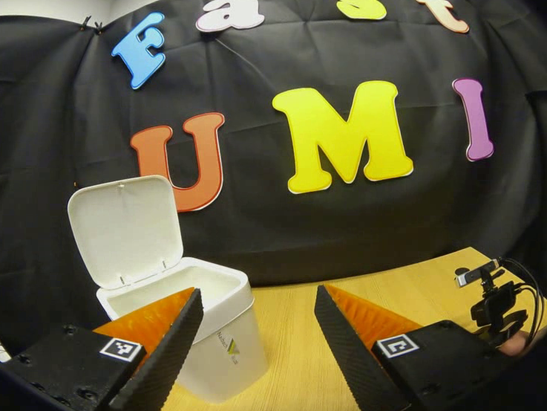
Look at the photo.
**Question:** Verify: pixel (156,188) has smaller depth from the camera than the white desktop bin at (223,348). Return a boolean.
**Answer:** False

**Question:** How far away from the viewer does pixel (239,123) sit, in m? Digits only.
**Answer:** 0.58

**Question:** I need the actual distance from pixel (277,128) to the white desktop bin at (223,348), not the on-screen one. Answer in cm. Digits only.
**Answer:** 54

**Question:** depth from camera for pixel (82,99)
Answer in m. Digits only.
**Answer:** 0.56

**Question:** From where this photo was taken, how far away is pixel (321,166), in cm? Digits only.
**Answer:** 58

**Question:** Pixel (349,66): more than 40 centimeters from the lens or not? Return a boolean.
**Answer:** True

